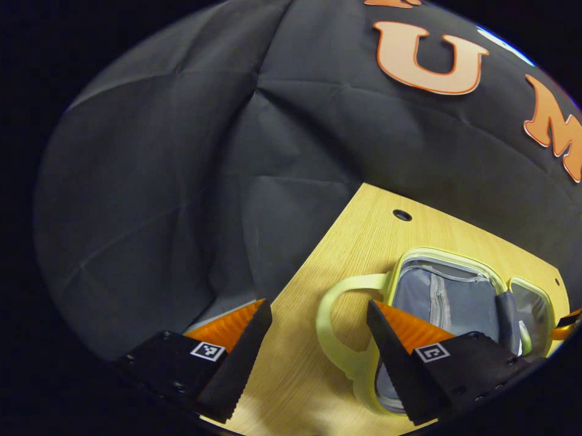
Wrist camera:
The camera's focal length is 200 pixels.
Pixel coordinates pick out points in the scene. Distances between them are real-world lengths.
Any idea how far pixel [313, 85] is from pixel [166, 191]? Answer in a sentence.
Going straight from pixel [313, 85] to pixel [166, 191] covers 51.2 cm.

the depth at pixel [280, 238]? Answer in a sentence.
The distance from the camera to pixel [280, 238] is 70.9 cm.

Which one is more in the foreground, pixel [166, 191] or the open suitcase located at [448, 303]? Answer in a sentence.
Of pixel [166, 191] and the open suitcase located at [448, 303], the lower depth value goes to the open suitcase located at [448, 303].

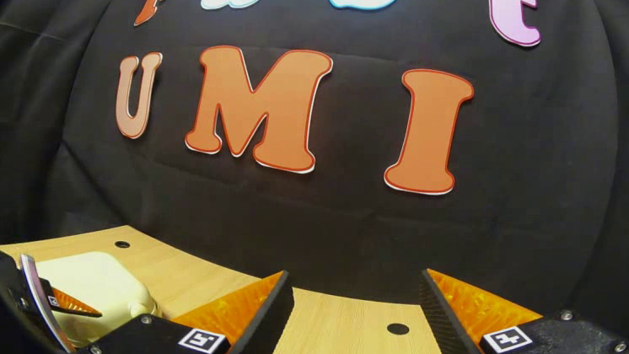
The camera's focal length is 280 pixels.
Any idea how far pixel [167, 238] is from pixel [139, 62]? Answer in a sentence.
Going straight from pixel [167, 238] to pixel [139, 62] covers 69.7 cm.

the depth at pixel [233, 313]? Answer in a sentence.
The distance from the camera to pixel [233, 313] is 10.4 cm.

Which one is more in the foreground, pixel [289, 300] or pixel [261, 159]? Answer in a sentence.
Of pixel [289, 300] and pixel [261, 159], the lower depth value goes to pixel [289, 300].

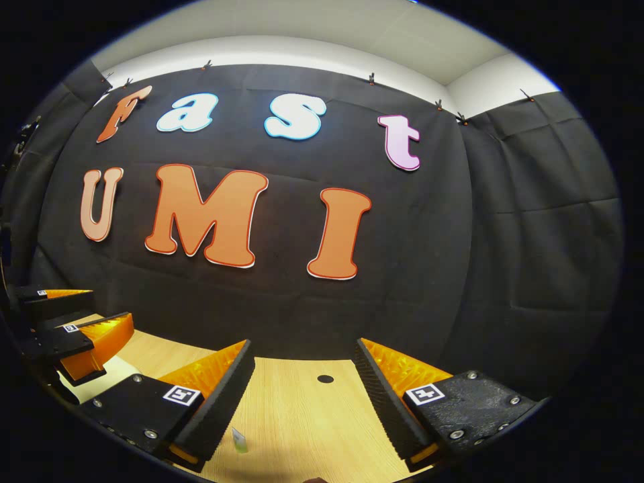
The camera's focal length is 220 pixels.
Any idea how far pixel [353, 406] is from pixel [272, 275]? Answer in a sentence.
Going straight from pixel [353, 406] to pixel [272, 275] covers 52.2 cm.

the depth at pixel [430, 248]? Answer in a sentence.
The distance from the camera to pixel [430, 248] is 76.7 cm.

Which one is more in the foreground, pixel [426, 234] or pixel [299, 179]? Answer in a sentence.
Of pixel [426, 234] and pixel [299, 179], the lower depth value goes to pixel [299, 179].

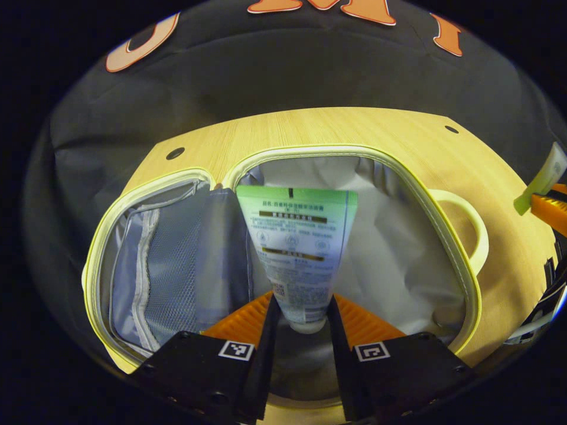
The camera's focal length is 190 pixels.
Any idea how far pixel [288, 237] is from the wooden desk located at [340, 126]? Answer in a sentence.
Going straight from pixel [288, 237] to the wooden desk located at [340, 126] covers 42.0 cm.

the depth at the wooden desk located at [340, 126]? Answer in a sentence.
The distance from the camera to the wooden desk located at [340, 126] is 39.2 cm.

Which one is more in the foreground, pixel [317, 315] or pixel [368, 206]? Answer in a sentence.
Of pixel [317, 315] and pixel [368, 206], the lower depth value goes to pixel [317, 315].

